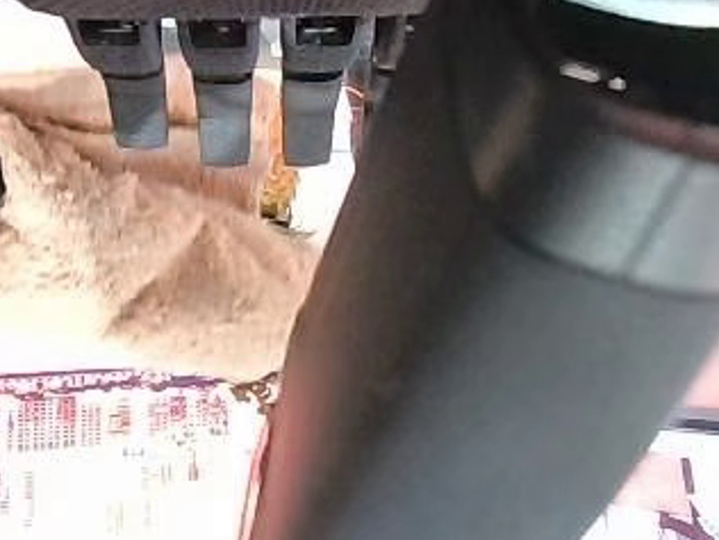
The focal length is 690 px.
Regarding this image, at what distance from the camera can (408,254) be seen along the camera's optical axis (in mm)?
64

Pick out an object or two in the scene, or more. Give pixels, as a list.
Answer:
- cloth (126,242)

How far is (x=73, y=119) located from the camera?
19.4cm

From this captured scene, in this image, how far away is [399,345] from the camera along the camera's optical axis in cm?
6.7

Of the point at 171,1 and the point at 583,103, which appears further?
the point at 171,1

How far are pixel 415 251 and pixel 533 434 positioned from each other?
0.02m

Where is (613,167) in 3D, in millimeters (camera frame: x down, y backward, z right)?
(-8, -53, 18)

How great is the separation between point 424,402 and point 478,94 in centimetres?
2.9

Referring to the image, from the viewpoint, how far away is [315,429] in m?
0.08

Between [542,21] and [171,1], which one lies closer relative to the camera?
[542,21]

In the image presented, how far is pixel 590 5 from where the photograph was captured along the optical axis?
58mm

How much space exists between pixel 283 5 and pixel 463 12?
0.03 m

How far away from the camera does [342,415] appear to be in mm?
75

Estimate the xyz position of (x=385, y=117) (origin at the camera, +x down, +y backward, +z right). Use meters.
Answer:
(-0.015, -0.066, 0.002)

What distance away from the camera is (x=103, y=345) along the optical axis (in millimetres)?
219

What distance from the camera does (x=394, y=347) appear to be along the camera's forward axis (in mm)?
67
